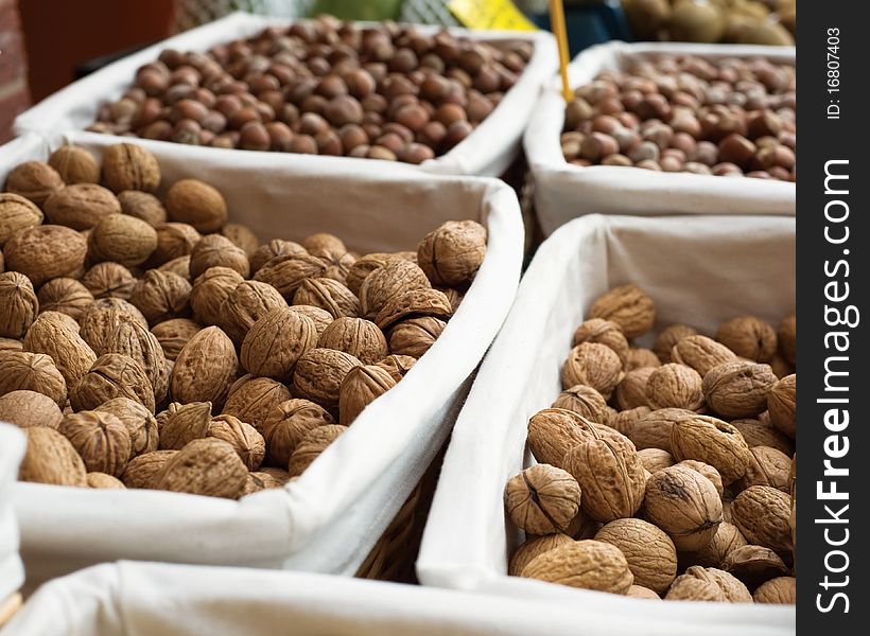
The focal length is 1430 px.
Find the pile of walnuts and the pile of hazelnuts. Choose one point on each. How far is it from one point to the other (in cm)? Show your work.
Pile of walnuts: pixel (664, 460), depth ≈ 64.3 cm
Pile of hazelnuts: pixel (324, 92), depth ≈ 91.6 cm
Offset across the image ≈ 27.2 cm
Depth offset = 91.6 − 64.3 = 27.3 cm
Straight-line distance = √(offset across the image² + depth offset²) = √(27.2² + 27.3²) = 38.5 cm
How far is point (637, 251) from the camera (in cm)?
76.8
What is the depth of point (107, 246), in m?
0.716
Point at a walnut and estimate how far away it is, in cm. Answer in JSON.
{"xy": [584, 567], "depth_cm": 55.7}
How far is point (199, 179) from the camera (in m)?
0.789
